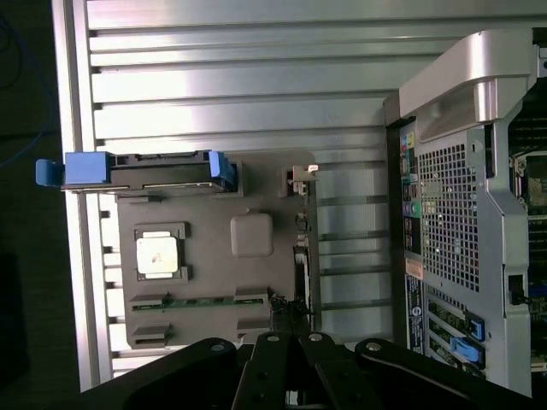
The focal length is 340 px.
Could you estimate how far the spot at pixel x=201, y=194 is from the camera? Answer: 36.3 cm
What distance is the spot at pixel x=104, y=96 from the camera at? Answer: 36.9 cm
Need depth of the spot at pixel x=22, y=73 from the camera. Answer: 119.7 cm
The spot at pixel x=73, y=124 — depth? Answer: 36.8 cm
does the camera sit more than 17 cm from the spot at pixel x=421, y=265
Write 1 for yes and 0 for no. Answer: 1
